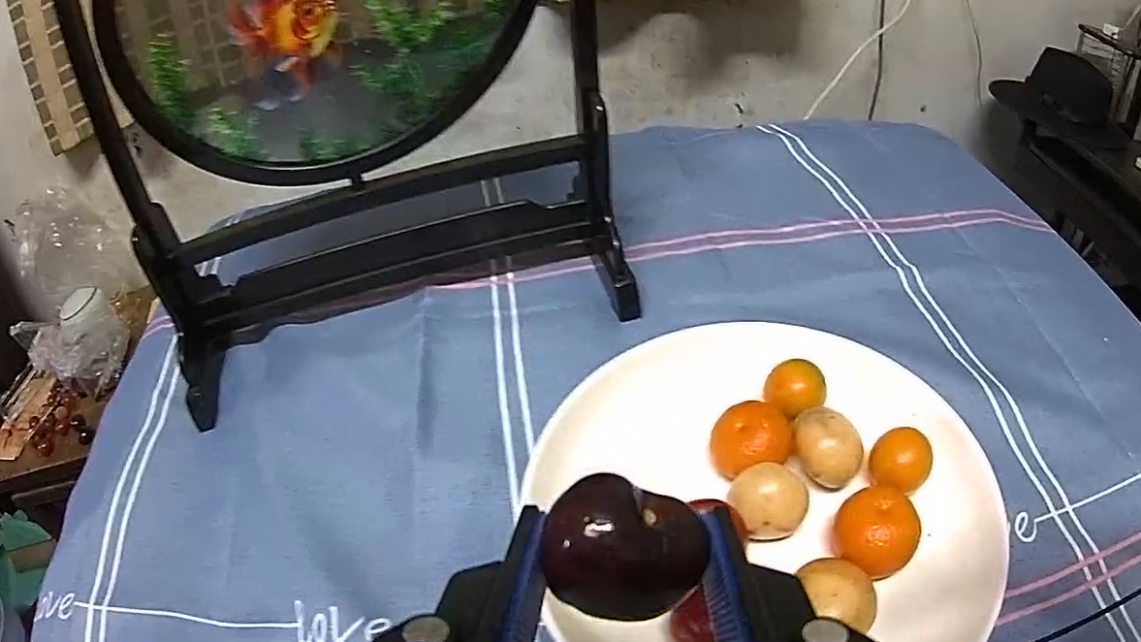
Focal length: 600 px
Is the black stand near (215, 316) closest to the right or left edge of the photo? left
If the dark red apple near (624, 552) and the orange fruit near (877, 530) were lined up directly in front of the lens without changing how far each is from it, which would stay fully visible, the orange fruit near (877, 530) or the dark red apple? the dark red apple
If both were identical tools, which would look larger to this wrist camera, the dark red apple or the orange fruit near (877, 530)? the dark red apple
Looking from the camera, should the label 'the orange fruit near (877, 530) is on the right of the dark red apple' be rejected? no
Sweeping the dark red apple closer to the orange fruit near (877, 530): fingers go on which side of the dark red apple, left or right, in the camera view? left
